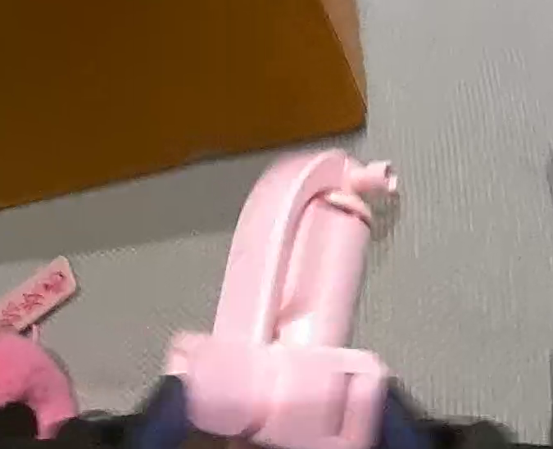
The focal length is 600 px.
<question>So how far away from us is point (x=118, y=315) in this picture?</question>
<answer>0.226 meters</answer>
<question>So how far away from us is point (x=77, y=310) in this picture?</question>
<answer>0.233 meters</answer>
<question>So how far away from us is point (x=403, y=140) in this picture?</question>
<answer>0.220 meters</answer>
